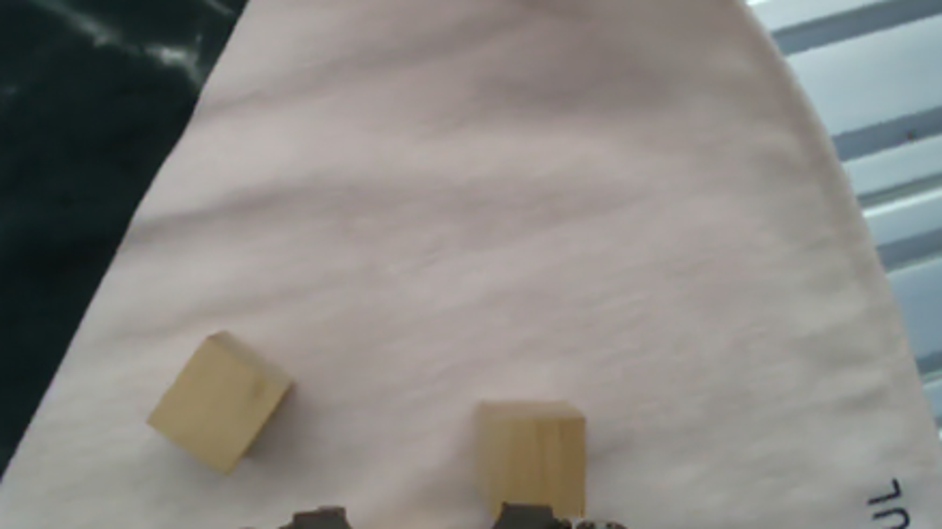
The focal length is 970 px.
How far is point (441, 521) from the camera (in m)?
0.317
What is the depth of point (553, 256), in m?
0.320
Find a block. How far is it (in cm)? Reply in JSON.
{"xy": [226, 392], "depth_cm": 28.5}
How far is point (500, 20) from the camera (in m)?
0.319
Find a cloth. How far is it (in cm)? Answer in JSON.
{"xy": [500, 198], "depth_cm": 31.9}
